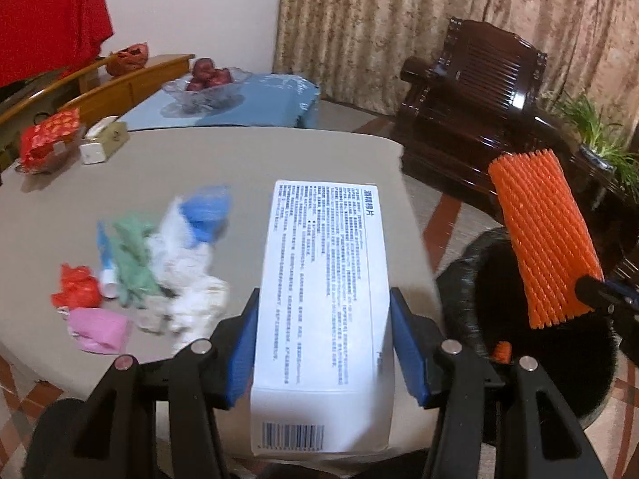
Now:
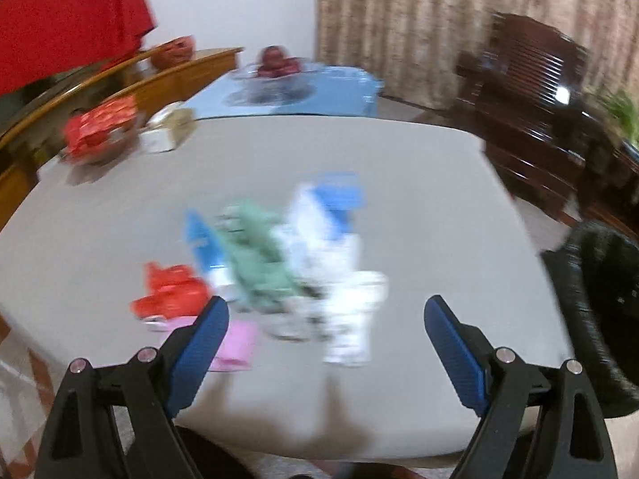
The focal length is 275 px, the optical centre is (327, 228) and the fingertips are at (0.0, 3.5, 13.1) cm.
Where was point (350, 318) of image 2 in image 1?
[190, 318]
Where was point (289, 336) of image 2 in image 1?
[147, 329]
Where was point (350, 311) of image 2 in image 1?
[191, 311]
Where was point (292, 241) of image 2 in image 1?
[159, 249]
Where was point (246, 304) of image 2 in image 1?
[125, 300]
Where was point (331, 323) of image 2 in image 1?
[176, 321]
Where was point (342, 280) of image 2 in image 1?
[191, 284]
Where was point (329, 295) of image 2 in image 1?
[179, 296]
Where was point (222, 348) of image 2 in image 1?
[99, 334]
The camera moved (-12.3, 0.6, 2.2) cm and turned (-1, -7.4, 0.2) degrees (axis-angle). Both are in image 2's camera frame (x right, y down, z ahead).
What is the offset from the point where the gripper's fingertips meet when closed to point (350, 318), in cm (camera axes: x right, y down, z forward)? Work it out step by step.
Same point in image 1: (190, 318)
Lens distortion: too large to triangulate
Depth: about 22.9 cm
Right of the camera: about 2.0 cm
Down from the camera: about 7.8 cm
Offset = (right, down, depth) - fingertips = (2.0, 7.8, 22.9) - (0.0, 3.5, 13.1) = (2.0, 4.3, 9.8) cm
Between the fingers? no
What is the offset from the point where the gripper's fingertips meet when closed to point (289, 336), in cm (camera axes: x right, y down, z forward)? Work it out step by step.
Same point in image 1: (147, 329)
Lens distortion: too large to triangulate
Depth: about 23.3 cm
Right of the camera: about -3.4 cm
Down from the camera: about 9.8 cm
Offset = (right, down, depth) - fingertips = (-3.4, 9.8, 23.3) - (0.0, 3.5, 13.1) = (-3.4, 6.3, 10.2) cm
Between the fingers? no
